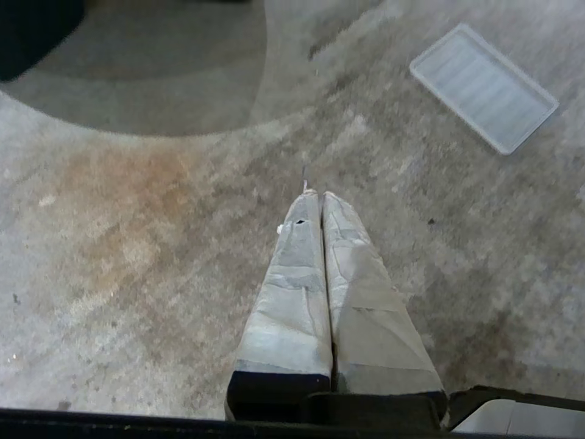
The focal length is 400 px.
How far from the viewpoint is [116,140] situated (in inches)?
28.29

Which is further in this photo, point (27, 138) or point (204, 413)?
point (27, 138)

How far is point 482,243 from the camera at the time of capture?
714mm

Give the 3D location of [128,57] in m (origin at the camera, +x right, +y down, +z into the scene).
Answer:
(-0.328, -0.322, 0.777)

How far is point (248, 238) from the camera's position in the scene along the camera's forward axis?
2.233 feet

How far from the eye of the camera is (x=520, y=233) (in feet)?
2.383

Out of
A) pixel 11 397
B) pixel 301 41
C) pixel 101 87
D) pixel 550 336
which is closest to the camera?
pixel 11 397

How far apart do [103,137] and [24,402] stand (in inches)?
17.84

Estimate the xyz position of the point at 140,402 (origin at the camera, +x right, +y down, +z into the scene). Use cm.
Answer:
(-23.2, 27.8, 58.6)

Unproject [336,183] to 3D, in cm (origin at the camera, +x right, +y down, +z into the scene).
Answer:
(7.9, -6.6, 72.5)

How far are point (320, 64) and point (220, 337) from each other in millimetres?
564

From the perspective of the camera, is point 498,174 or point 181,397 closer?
point 181,397

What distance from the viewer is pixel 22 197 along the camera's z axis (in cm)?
67.1

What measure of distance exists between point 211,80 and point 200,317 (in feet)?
1.497

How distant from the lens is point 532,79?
33.10 inches

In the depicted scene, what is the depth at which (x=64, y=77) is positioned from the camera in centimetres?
75.2

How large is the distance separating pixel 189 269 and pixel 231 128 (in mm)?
277

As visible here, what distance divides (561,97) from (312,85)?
1.713 ft

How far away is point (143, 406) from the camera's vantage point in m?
0.584

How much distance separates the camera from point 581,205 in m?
0.757

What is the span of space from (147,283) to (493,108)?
0.744 meters

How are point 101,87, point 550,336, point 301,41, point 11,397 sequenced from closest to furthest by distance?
point 11,397 → point 550,336 → point 101,87 → point 301,41

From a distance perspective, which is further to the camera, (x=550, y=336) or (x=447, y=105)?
(x=447, y=105)
